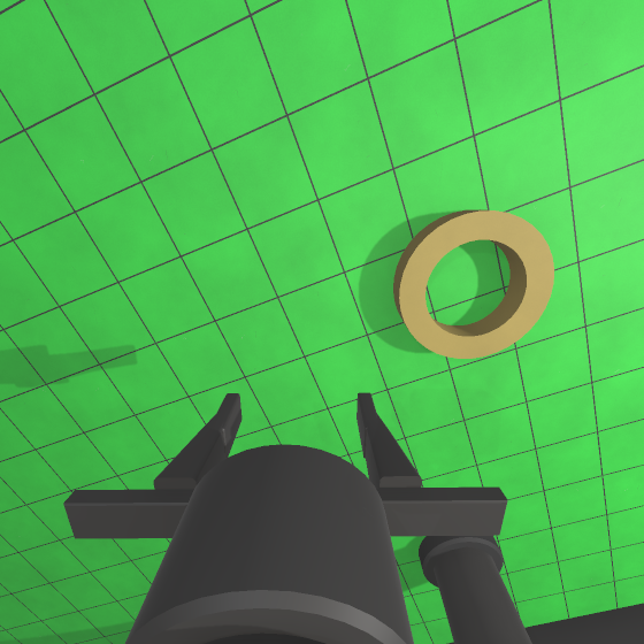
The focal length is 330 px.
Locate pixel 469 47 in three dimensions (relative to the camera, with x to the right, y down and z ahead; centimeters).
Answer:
(9.8, -18.1, 21.6)

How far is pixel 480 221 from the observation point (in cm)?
23.2

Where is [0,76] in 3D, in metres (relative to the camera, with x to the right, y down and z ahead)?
(-0.220, -0.168, 0.224)

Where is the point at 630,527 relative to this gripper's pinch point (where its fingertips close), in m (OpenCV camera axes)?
(0.359, 0.190, 0.208)

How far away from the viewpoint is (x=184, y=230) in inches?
10.19

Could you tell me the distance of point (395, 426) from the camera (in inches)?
12.72

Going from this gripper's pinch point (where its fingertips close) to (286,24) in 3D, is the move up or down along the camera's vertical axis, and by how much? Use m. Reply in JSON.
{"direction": "up", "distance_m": 0.234}

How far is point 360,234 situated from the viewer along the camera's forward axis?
0.849 ft

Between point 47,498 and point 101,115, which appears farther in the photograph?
point 47,498

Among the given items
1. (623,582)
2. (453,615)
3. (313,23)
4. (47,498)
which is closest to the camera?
(313,23)

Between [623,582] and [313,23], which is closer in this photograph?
[313,23]

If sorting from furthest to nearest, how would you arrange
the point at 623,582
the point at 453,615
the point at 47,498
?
the point at 623,582 → the point at 47,498 → the point at 453,615

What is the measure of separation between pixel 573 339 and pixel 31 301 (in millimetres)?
472

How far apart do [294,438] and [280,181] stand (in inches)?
9.39

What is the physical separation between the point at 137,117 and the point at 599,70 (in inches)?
12.54

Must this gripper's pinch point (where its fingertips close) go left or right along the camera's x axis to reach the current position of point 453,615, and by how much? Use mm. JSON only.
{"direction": "right", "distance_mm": 137}

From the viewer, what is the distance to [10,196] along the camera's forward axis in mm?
251

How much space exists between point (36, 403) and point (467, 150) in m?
0.440

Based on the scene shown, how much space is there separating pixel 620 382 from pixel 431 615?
375mm

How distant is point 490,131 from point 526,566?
0.475 meters

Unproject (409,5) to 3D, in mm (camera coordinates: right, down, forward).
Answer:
(56, -202, 209)

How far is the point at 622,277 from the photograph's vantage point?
0.269m

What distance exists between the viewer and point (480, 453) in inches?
13.16

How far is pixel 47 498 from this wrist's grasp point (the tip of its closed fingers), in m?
0.385

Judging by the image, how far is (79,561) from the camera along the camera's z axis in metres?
0.397

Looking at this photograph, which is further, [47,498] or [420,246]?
[47,498]

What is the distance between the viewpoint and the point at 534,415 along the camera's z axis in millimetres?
317
